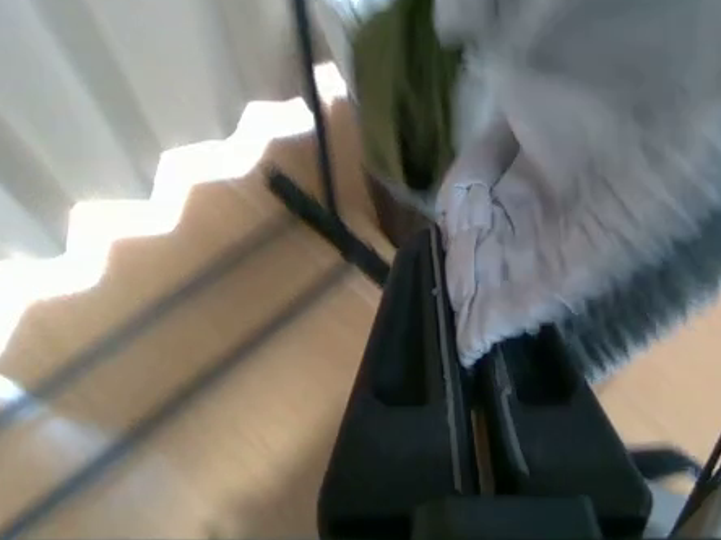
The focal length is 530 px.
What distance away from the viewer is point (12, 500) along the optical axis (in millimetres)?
767

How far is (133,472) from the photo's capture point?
2.565ft

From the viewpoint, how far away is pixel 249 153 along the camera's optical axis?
1091 mm

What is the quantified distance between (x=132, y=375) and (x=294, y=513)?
1.109ft

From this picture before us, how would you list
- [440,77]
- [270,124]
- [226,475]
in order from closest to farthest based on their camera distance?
[440,77]
[226,475]
[270,124]

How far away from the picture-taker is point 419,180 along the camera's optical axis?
2.287 feet

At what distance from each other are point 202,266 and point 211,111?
281mm

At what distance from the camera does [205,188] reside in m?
1.067

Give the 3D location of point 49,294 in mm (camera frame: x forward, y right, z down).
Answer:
(942, -526, 41)

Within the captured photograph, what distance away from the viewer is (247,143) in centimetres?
107.9

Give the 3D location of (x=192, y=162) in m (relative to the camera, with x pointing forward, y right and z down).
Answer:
(1.026, -0.316, -0.202)

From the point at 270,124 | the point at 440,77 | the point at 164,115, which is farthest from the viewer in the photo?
the point at 270,124

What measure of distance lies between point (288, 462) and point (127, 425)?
24.8 cm

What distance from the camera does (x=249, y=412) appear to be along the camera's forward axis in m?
0.828

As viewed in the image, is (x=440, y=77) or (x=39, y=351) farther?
(x=39, y=351)

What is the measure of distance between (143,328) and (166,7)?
1.651ft

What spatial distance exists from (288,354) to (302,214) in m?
0.284

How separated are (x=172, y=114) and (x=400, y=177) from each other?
1.498 ft

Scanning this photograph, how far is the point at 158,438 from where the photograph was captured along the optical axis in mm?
807

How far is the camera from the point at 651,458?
0.544 m

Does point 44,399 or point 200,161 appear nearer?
point 44,399

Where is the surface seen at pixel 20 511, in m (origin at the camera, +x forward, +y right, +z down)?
(0.757, -0.460, 0.329)
